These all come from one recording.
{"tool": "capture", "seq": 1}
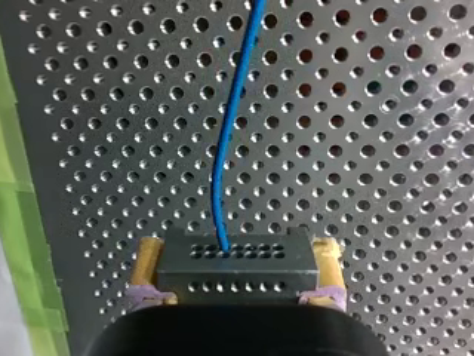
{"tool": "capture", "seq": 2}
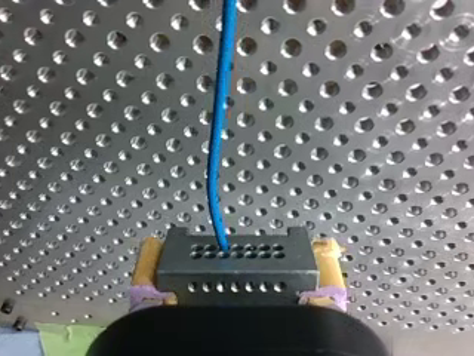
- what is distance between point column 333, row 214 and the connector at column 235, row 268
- about 17.1 cm
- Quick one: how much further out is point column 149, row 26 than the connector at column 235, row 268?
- about 8.8 cm
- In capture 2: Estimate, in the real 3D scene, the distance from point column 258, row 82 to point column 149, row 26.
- about 5.6 cm
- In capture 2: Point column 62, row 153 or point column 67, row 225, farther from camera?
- point column 67, row 225
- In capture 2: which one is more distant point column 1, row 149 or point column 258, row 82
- point column 1, row 149
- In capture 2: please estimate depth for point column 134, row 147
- about 25.1 cm
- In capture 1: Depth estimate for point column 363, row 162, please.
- about 28.7 cm
